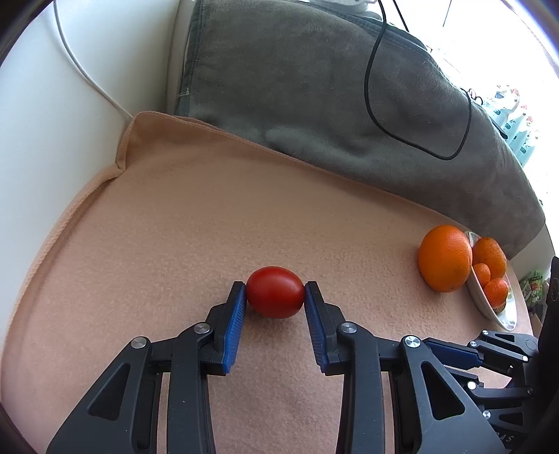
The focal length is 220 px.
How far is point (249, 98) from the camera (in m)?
0.201
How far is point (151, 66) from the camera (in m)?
0.144
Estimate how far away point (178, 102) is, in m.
0.192
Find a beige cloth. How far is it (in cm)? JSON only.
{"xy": [157, 217], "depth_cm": 14.8}
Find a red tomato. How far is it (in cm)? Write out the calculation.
Location: (275, 292)
Endpoints: (245, 292), (305, 292)
Apparent span = 305 - 245 = 60 px
Physical span ≈ 3.2 cm
Depth = focal length · physical span / apparent span = 220 · 3.2 / 60 = 11.7 cm
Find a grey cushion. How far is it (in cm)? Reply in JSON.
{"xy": [314, 87], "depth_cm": 18.2}
